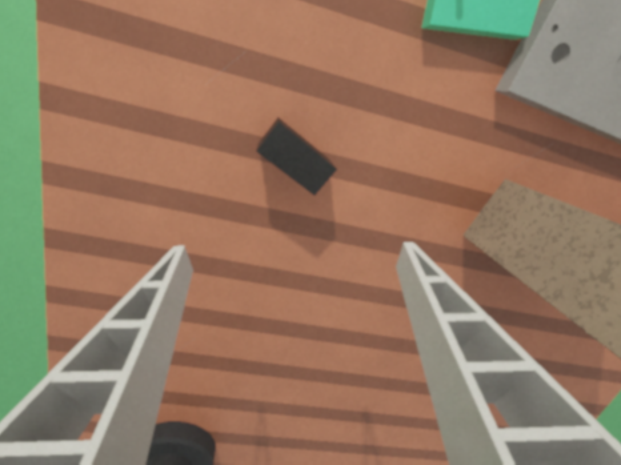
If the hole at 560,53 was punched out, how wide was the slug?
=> 1.4 cm.
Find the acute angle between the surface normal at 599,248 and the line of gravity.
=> 90 deg.
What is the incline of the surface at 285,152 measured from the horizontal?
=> 0 deg.
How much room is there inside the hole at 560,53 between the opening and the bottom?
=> 0.7 cm.
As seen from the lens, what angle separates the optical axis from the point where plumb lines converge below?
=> 27 deg.
